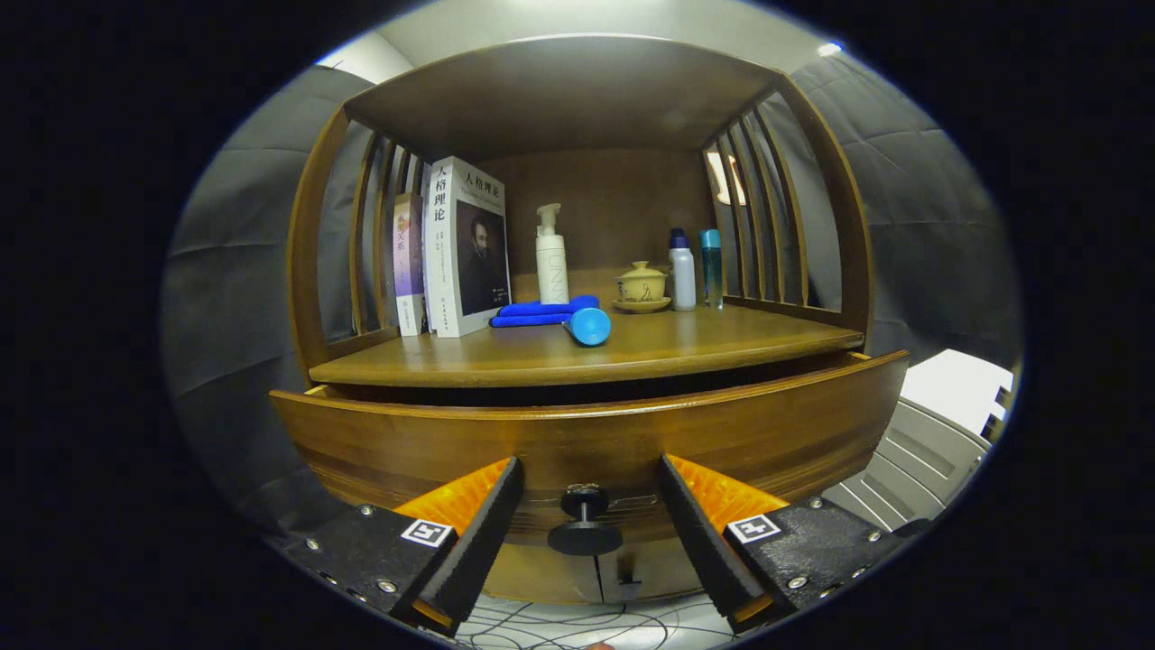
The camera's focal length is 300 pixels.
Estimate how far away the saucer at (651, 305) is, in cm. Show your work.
Actual span ≈ 7.6 cm
Edge pixels: (616, 307), (669, 303)
Span in pixels = √((669 - 616)² + (307 - 303)²) = 53 px
Distance = focal length · actual span / span in pixels = 300 · 7.6 / 53 = 43.0 cm
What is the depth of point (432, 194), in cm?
29.1
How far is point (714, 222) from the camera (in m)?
0.481
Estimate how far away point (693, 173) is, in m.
0.471
